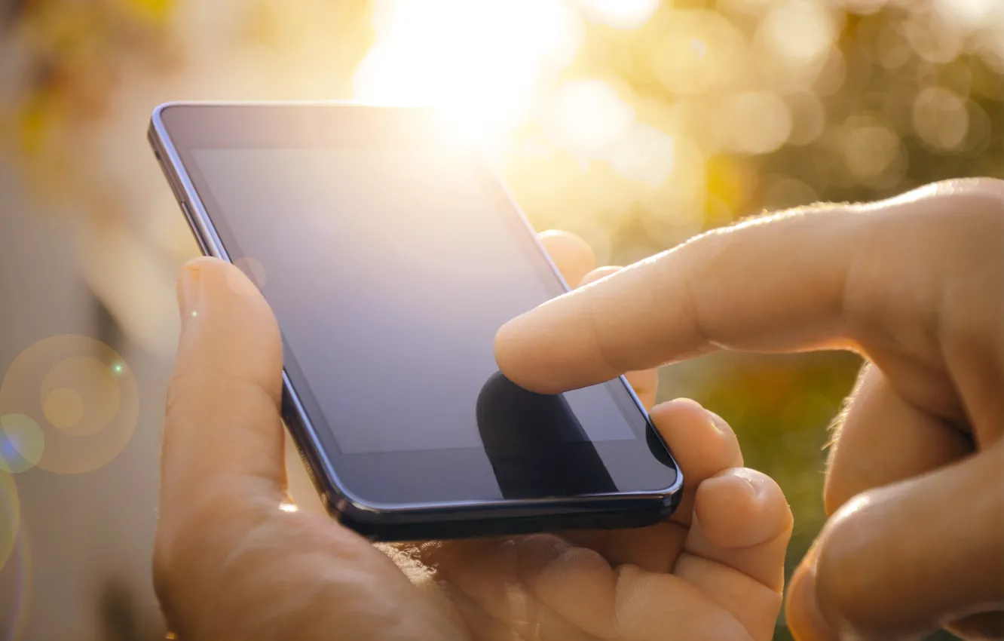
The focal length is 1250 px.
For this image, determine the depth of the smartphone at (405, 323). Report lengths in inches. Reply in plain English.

Relative to the camera, the smartphone at (405, 323) sits at a depth of 8.8 in.

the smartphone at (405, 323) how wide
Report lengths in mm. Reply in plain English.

The smartphone at (405, 323) is approximately 55 mm in width.

